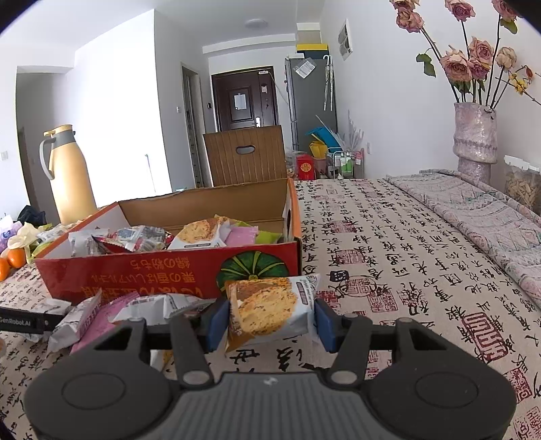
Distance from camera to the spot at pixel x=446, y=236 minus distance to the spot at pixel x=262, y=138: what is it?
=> approx. -855 millimetres
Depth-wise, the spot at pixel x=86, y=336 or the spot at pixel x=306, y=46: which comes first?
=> the spot at pixel x=86, y=336
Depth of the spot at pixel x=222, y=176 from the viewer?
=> approx. 1154 millimetres
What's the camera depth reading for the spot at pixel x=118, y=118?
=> approx. 2291 millimetres
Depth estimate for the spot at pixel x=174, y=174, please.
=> approx. 2779 millimetres
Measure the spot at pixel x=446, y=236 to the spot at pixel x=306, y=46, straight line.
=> approx. 3203 millimetres
